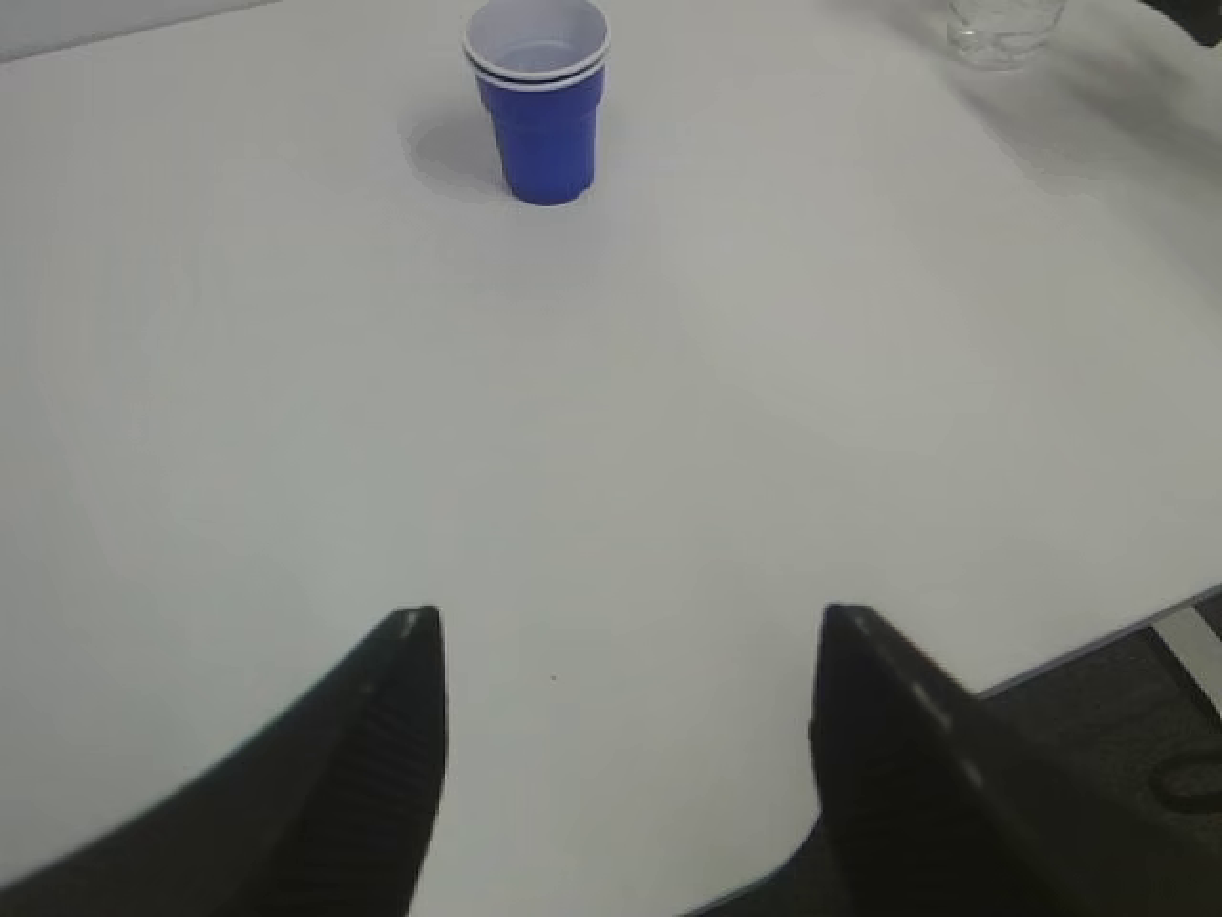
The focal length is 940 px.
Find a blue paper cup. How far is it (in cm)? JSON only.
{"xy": [539, 96], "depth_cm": 44.7}
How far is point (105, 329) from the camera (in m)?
0.468
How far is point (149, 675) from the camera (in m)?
0.366
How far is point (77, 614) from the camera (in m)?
0.381
